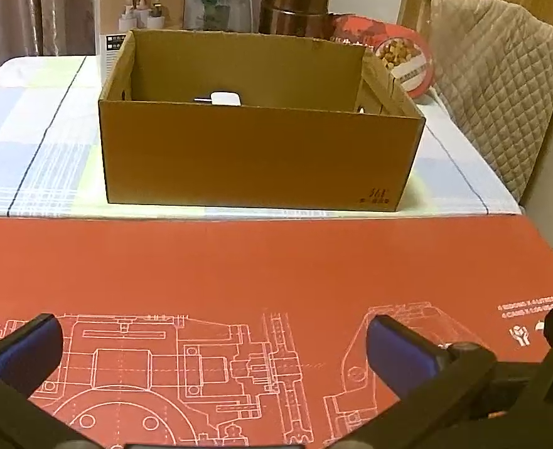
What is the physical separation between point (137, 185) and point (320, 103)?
31.9cm

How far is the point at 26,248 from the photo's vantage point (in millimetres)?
428

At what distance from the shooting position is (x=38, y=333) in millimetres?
111

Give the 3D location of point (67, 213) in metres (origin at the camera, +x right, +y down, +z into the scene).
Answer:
(-0.225, -0.011, 0.473)

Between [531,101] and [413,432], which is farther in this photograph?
[531,101]

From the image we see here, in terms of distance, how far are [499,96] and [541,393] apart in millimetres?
1017

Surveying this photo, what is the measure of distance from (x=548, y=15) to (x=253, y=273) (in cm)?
96.8

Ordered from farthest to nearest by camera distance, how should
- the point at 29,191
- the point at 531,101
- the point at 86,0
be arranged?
the point at 86,0 → the point at 531,101 → the point at 29,191

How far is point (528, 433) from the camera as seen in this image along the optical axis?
0.062 m

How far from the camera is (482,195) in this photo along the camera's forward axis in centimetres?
61.8

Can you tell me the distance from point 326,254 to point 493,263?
0.688 feet

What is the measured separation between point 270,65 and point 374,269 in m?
0.322

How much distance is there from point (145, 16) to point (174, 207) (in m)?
0.336

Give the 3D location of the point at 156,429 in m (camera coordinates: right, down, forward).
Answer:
(-0.085, 0.153, 0.316)

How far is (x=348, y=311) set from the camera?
43.6 cm

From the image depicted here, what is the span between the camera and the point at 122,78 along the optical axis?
1.652 feet

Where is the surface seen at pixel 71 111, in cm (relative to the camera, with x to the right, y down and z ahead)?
(-30.0, -16.7, 63.0)

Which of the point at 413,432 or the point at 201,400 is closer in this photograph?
the point at 413,432

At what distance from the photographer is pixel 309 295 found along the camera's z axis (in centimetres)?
44.4

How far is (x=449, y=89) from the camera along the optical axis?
0.886 meters

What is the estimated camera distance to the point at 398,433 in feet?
0.223

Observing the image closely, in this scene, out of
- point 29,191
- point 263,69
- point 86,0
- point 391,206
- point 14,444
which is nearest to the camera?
point 14,444

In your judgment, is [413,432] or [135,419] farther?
[135,419]
